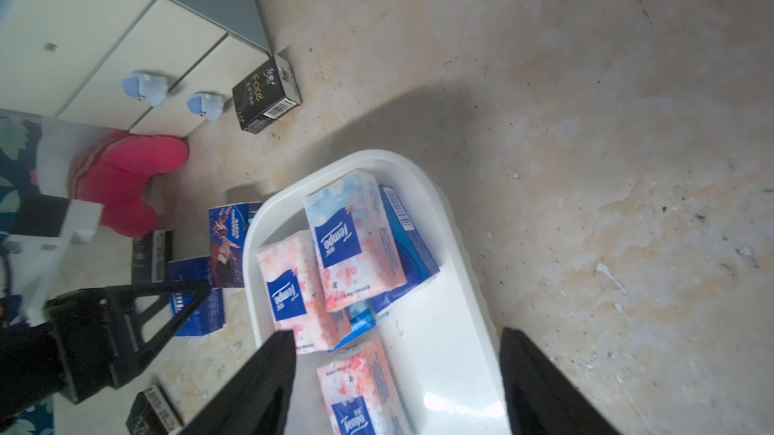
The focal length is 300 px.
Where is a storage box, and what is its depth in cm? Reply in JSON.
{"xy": [266, 96], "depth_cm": 28.3}
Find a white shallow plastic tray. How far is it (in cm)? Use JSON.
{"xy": [435, 330], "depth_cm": 22.6}
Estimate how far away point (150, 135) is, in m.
0.343
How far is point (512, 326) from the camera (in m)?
0.207
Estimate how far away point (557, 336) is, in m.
0.195
